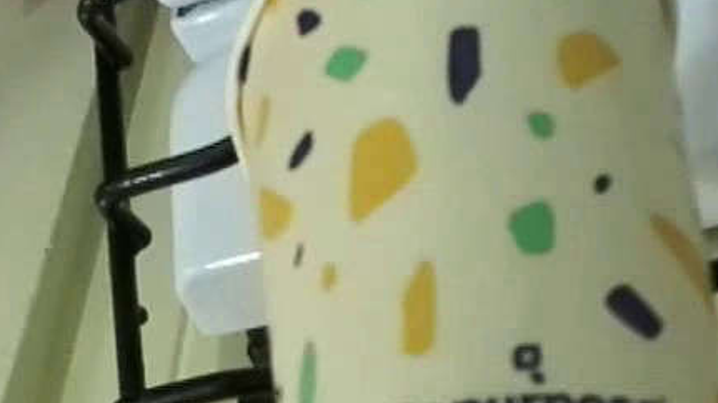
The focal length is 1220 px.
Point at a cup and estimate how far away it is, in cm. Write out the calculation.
Location: (450, 95)
Endpoints: (272, 340), (709, 274)
Span in pixels = √((709 - 272)² + (340 - 274)²) = 442 px
Real span ≈ 6.1 cm
Distance = focal length · real span / span in pixels = 1220 · 6.1 / 442 = 16.8 cm
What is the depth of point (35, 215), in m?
0.576
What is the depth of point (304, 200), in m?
0.177
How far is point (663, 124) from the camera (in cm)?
17.5
